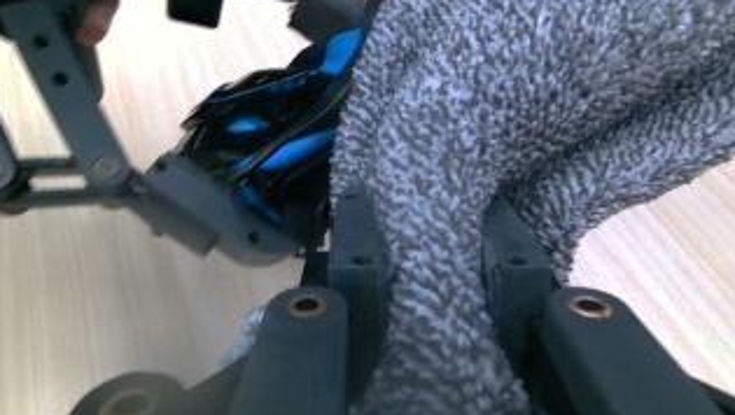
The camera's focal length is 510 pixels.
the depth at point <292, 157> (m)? roughly 0.12 m
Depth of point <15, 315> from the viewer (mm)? roughly 267 mm
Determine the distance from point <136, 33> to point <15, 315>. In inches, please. roughly 9 in
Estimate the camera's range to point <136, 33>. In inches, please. roughly 15 in
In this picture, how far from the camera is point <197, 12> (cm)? roughly 18 cm
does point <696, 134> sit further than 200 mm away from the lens no
